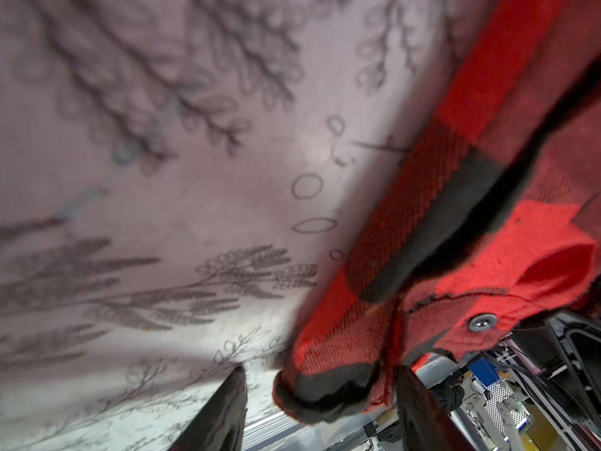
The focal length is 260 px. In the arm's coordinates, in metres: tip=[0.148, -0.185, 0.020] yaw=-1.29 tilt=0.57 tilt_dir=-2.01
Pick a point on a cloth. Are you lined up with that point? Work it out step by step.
Cloth: pixel (545, 192)
Going straight down, the gripper lands at: (323, 376)
Error right in the picture ≈ 0.061 m
Error up in the picture ≈ 0.063 m
Picture right, in the arm's axes = (cos(yaw), sin(yaw)) = (cos(-1.29), sin(-1.29)) = (0.277, -0.961)
Picture up, in the arm's axes = (-sin(yaw), cos(yaw)) = (0.961, 0.277)
Move = error right × picture right + error up × picture up = 0.061 × (0.277, -0.961) + 0.063 × (0.961, 0.277) = (0.077, -0.041) m
Goal = tip + move = (0.148, -0.185) + (0.077, -0.041) = (0.225, -0.226) m
Length of the move = √(0.077² + (-0.041)²) = 0.087 m
Lined up (within 0.02 m)? 0.087 ≥ 0.02, so no
